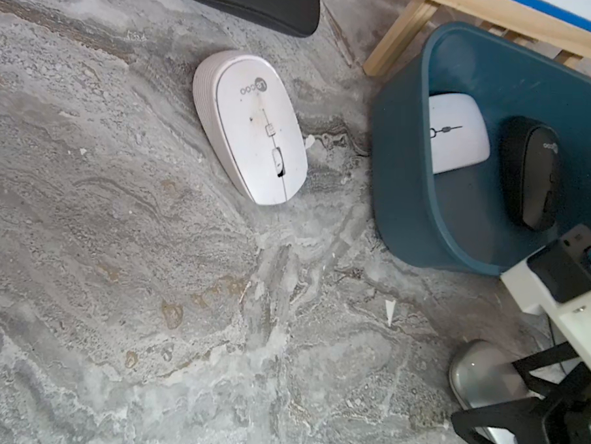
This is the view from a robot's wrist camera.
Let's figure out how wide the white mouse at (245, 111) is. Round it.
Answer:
approx. 6 centimetres
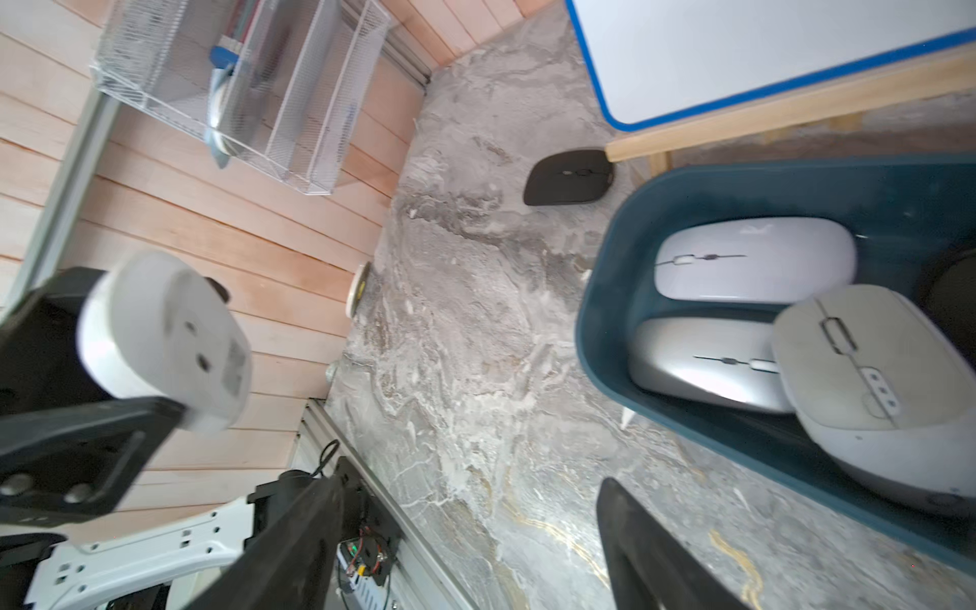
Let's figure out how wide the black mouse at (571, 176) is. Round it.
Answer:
approx. 6 centimetres
